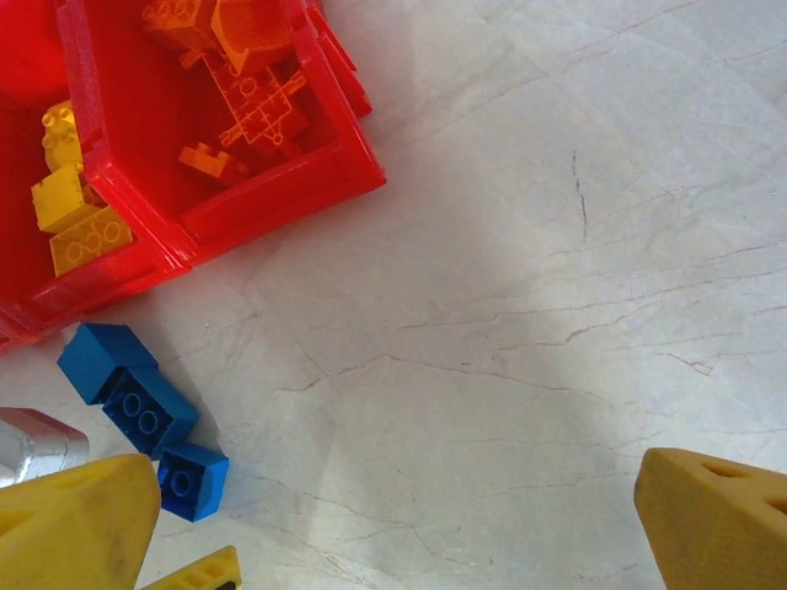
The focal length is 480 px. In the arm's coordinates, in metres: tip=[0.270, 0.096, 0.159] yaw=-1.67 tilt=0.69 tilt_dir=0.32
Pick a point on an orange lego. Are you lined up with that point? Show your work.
Orange lego: pixel (178, 23)
Where the gripper would land, going straight down: (492, 415)
Gap right in the image ≈ -0.152 m
Gap up in the image ≈ 0.210 m
Image right, in the arm's axes = (cos(yaw), sin(yaw)) = (cos(-1.67), sin(-1.67)) = (-0.099, -0.995)
Image up, in the arm's axes = (-sin(yaw), cos(yaw)) = (0.995, -0.099)
Move = gap right · image right + gap up · image up = -0.152 · (-0.099, -0.995) + 0.210 · (0.995, -0.099) = (0.224, 0.130) m
New position = tip + move = (0.270, 0.096) + (0.224, 0.130) = (0.494, 0.226) m
Distance to move = √(0.224² + 0.130²) = 0.259 m
Lined up (within 0.02 m)? 0.259 ≥ 0.02, so no
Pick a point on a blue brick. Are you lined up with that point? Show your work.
Blue brick: pixel (192, 472)
Where the gripper would land, going straight down: (492, 415)
Gap right in the image ≈ -0.160 m
Gap up in the image ≈ -0.032 m
Image right, in the arm's axes = (cos(yaw), sin(yaw)) = (cos(-1.67), sin(-1.67)) = (-0.099, -0.995)
Image up, in the arm's axes = (-sin(yaw), cos(yaw)) = (0.995, -0.099)
Move = gap right · image right + gap up · image up = -0.160 · (-0.099, -0.995) + (-0.032) · (0.995, -0.099) = (-0.016, 0.162) m
New position = tip + move = (0.270, 0.096) + (-0.016, 0.162) = (0.254, 0.258) m
Distance to move = √((-0.016)² + 0.162²) = 0.163 m
Lined up (within 0.02 m)? 0.163 ≥ 0.02, so no
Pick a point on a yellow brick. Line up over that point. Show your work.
Yellow brick: pixel (64, 202)
Where the gripper would land, going straight down: (492, 415)
Gap right in the image ≈ -0.240 m
Gap up in the image ≈ 0.123 m
Image right, in the arm's axes = (cos(yaw), sin(yaw)) = (cos(-1.67), sin(-1.67)) = (-0.099, -0.995)
Image up, in the arm's axes = (-sin(yaw), cos(yaw)) = (0.995, -0.099)
Move = gap right · image right + gap up · image up = -0.240 · (-0.099, -0.995) + 0.123 · (0.995, -0.099) = (0.146, 0.227) m
New position = tip + move = (0.270, 0.096) + (0.146, 0.227) = (0.416, 0.323) m
Distance to move = √(0.146² + 0.227²) = 0.270 m
Lined up to begin with (within 0.02 m)? 0.270 ≥ 0.02, so no
